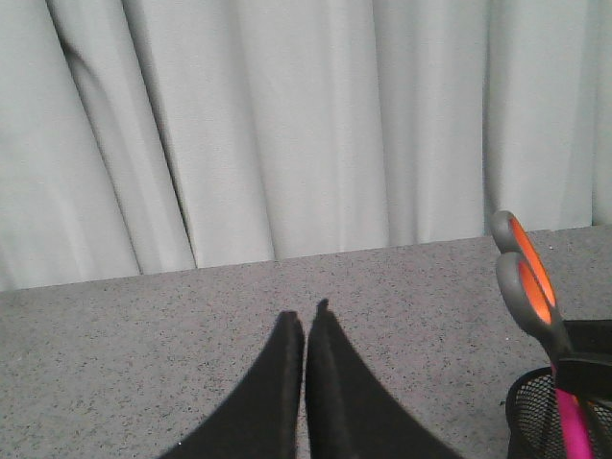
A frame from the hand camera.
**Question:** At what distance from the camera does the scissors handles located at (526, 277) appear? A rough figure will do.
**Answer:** I'd estimate 239 mm.

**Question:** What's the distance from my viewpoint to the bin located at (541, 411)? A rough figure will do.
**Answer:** The depth is 298 mm.

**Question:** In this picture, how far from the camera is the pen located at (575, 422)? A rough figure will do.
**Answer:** That's 232 mm.

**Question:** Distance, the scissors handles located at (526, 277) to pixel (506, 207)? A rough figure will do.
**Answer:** Best guess: 445 mm.

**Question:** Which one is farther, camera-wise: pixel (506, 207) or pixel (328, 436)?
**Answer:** Probably pixel (506, 207).

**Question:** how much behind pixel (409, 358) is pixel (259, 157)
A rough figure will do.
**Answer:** Roughly 141 mm farther from the camera.

